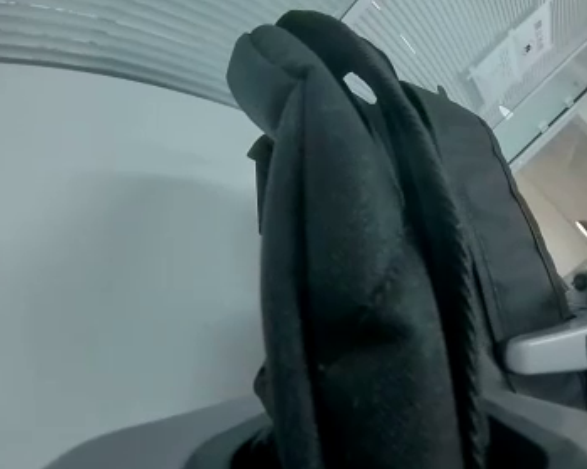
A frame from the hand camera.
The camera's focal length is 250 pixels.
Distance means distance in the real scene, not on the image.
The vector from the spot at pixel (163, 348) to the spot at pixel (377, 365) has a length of 20.4cm.
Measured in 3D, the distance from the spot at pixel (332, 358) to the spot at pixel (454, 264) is 4.4cm.
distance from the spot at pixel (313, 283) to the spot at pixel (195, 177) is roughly 35.5cm
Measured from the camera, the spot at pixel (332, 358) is 6.1cm away.
